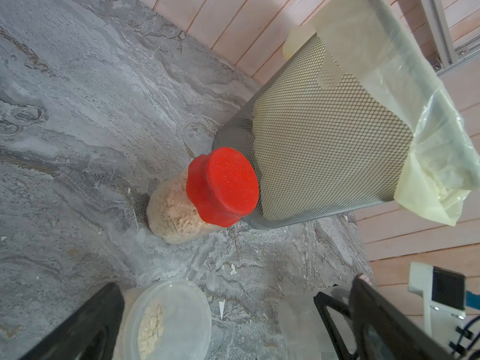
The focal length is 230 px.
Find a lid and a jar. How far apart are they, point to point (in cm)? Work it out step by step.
Lid: at (221, 181), depth ≈ 19.7 cm
Jar: at (198, 203), depth ≈ 19.9 cm
Offset in the image plane ≈ 2.6 cm
Depth offset = 19.9 - 19.7 = 0.2 cm
Distance = √(offset in the image plane² + depth offset²) = √(2.6² + 0.2²) = 2.6 cm
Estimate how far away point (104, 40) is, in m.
0.331
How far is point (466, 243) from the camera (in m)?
0.565
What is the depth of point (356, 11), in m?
0.217
